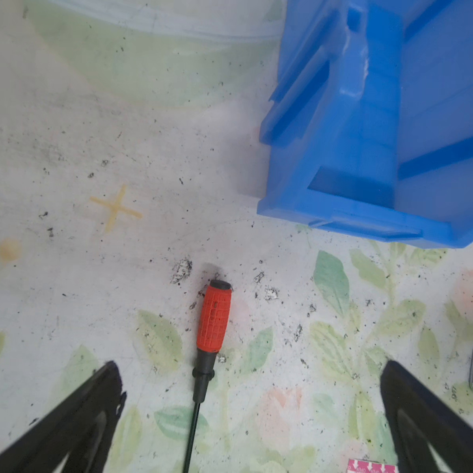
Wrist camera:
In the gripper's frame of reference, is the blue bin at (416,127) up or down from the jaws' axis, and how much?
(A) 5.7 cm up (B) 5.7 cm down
(A)
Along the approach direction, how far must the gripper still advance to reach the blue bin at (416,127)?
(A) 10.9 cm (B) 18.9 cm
(B)
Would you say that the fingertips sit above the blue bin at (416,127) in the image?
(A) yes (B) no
(B)
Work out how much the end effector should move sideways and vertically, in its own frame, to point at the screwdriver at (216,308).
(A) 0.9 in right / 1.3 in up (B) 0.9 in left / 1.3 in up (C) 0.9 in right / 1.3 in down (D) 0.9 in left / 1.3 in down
(D)
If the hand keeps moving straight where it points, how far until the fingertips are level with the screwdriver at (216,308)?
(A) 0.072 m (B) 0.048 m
(A)
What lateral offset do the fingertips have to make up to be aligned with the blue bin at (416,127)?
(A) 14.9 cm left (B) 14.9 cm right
(B)
